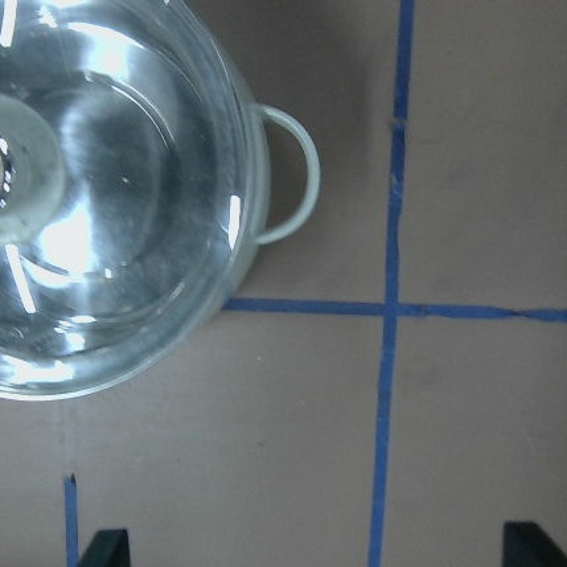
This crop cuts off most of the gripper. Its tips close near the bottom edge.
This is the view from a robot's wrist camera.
Should the arm shift up or down, in the image from its camera, to be aimed at the lid at (45, 161)?
Up.
How much lateral travel brings the tool tip in line with the pot handle at (268, 113), in mm?
Left 12 mm.
Should the TCP slide left or right to align with the lid at (45, 161)?
Left.
What's the remaining forward stroke to the lid at (45, 161), in mm?
134 mm.
Estimate depth: the pot handle at (268, 113). Answer in mm.
327 mm.
